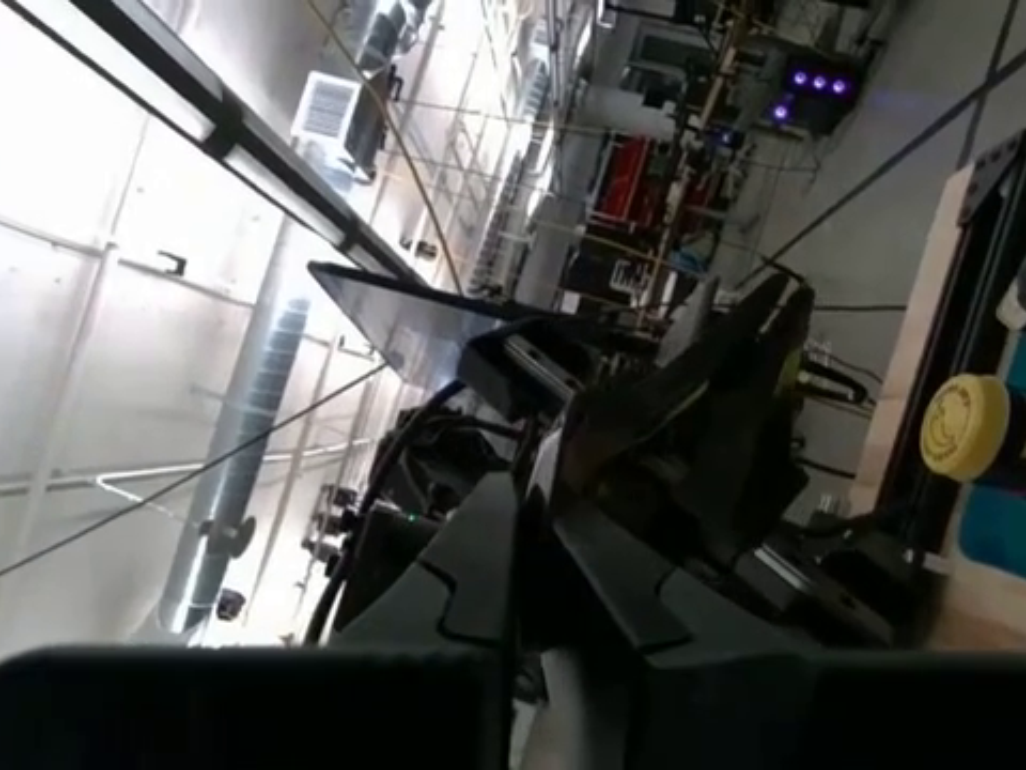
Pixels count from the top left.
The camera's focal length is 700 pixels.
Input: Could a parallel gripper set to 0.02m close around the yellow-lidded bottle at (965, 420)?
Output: No
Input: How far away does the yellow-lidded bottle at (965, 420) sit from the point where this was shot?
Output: Roughly 31.1cm.
